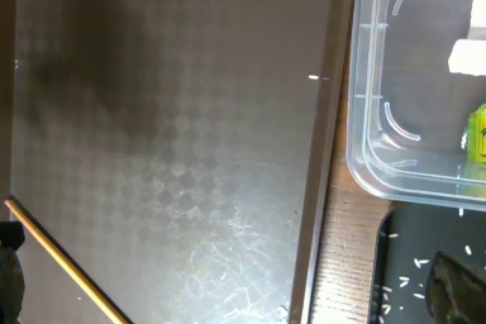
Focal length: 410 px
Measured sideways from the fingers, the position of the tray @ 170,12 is 3.9 cm to the left.
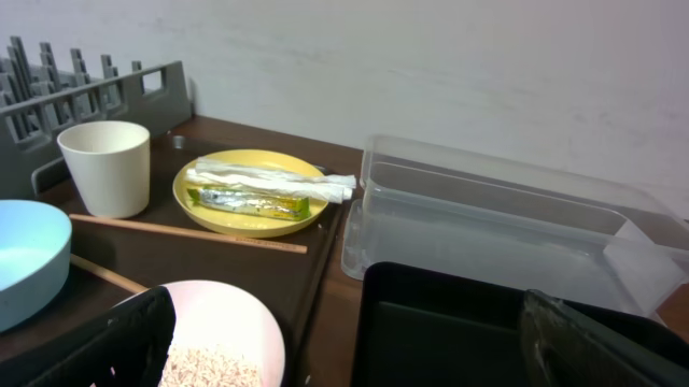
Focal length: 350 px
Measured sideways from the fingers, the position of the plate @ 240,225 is 11.1 cm to the left.
